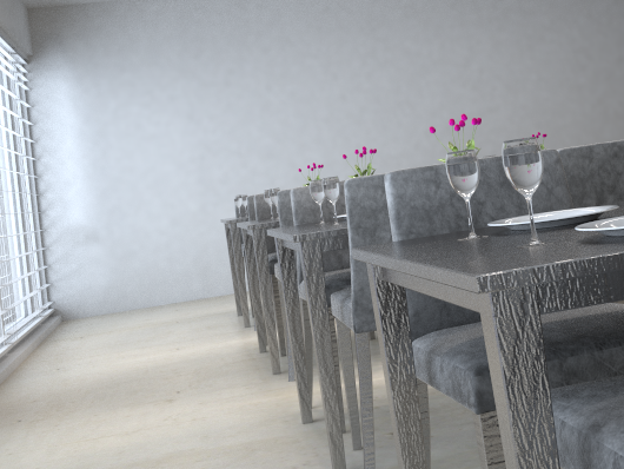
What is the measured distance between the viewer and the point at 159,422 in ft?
12.8

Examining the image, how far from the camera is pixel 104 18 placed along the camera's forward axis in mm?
8489

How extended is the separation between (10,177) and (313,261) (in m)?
5.36

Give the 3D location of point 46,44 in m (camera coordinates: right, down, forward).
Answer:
(-2.14, -1.53, 8.43)

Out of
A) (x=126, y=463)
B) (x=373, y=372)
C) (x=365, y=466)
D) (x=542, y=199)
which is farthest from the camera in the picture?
(x=373, y=372)

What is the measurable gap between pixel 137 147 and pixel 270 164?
3.57 feet

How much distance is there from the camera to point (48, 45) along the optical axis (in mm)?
8439

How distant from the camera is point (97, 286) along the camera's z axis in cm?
854

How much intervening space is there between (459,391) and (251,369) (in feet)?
10.4

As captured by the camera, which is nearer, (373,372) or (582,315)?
(582,315)

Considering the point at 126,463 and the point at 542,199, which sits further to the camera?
the point at 126,463

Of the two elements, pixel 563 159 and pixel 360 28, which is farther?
pixel 360 28

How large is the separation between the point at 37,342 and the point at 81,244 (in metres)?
1.66

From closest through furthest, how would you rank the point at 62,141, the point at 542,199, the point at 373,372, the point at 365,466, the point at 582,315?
the point at 582,315 < the point at 542,199 < the point at 365,466 < the point at 373,372 < the point at 62,141

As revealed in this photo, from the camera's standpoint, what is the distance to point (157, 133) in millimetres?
8571

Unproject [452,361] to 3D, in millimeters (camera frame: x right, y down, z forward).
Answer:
(227, 201, 1710)

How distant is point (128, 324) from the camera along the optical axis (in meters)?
7.48

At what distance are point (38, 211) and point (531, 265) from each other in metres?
7.75

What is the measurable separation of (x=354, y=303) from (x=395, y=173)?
0.66m

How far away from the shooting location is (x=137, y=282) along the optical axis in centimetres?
858

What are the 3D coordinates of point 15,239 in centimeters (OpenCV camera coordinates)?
(-210, 2, 766)

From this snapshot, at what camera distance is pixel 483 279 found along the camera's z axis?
109 centimetres

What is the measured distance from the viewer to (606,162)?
271 cm
